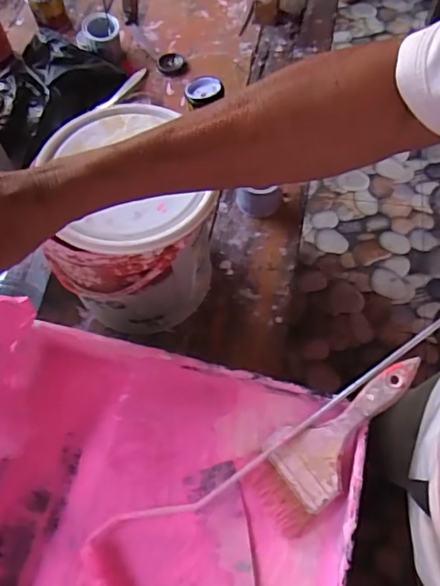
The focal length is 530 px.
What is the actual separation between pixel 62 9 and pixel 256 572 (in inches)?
34.21

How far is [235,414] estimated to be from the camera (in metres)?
0.542

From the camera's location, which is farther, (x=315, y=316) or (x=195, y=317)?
(x=315, y=316)

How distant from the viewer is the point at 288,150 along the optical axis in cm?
31.2

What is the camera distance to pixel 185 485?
518 millimetres

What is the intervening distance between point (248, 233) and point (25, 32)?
0.559 meters

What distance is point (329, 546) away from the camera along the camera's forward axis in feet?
1.568

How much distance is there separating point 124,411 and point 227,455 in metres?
0.114

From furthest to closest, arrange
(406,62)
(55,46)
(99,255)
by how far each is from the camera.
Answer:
(55,46) > (99,255) > (406,62)

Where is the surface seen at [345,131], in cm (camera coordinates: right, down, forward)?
(7.4, -9.7, 31.3)

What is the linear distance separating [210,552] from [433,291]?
3.830 feet

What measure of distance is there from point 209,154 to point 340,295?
123.1cm

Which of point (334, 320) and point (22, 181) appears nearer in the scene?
point (22, 181)

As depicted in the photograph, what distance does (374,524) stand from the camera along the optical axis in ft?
3.934

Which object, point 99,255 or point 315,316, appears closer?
point 99,255

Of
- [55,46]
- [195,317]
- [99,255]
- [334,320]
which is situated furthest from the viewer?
[334,320]

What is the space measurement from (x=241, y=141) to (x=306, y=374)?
1158 mm

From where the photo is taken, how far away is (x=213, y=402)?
557mm

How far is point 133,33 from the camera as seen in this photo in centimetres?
88.8

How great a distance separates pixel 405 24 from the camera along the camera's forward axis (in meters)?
1.969

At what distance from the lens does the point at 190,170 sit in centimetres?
30.2

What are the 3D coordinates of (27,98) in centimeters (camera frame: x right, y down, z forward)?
(-29.8, -30.1, 79.8)

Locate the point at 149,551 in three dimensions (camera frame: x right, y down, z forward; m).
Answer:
(-0.065, 0.232, 0.500)
